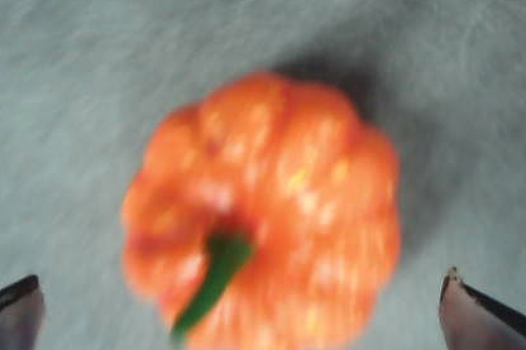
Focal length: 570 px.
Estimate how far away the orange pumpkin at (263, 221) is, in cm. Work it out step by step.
True size ≈ 7.5 cm
Edges: (141, 166), (388, 278)
Size in pixels = √((388 − 141)² + (278 − 166)²) = 271 px
Depth = focal length × true size / size in pixels = 570 × 7.5 / 271 = 15.8 cm
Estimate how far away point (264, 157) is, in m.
0.15
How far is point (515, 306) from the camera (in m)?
0.20
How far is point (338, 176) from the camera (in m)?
0.15
